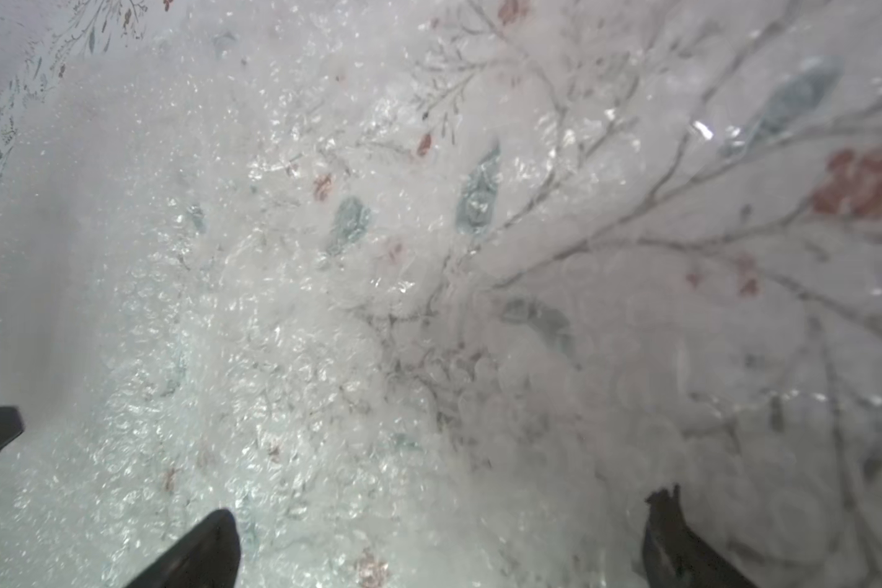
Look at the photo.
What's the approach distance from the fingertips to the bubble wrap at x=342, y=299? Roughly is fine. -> 8 cm
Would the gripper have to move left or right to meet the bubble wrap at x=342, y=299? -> left
